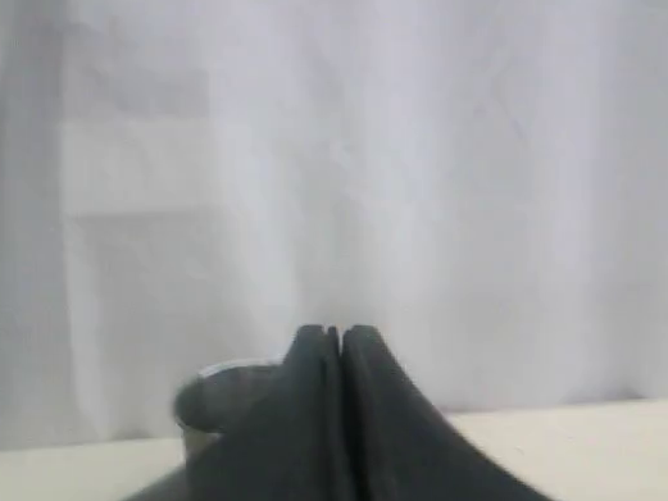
From where the picture was taken, the surface at (x=16, y=112) is about 0.467 m away.
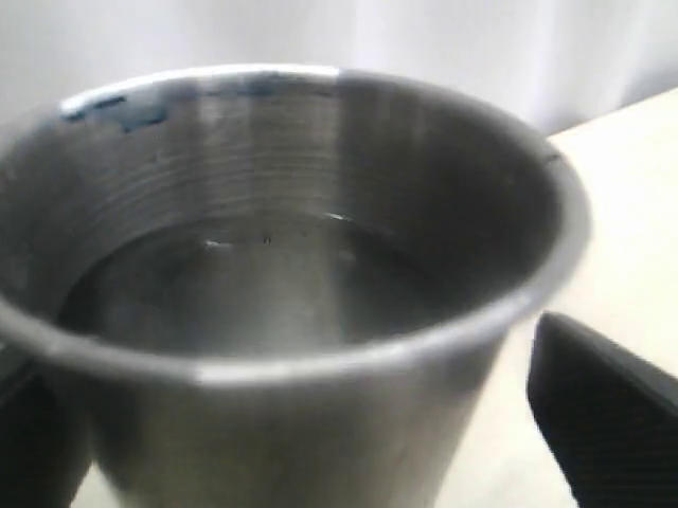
From where the picture was taken, the surface at (x=594, y=421) is about 0.083 m away.
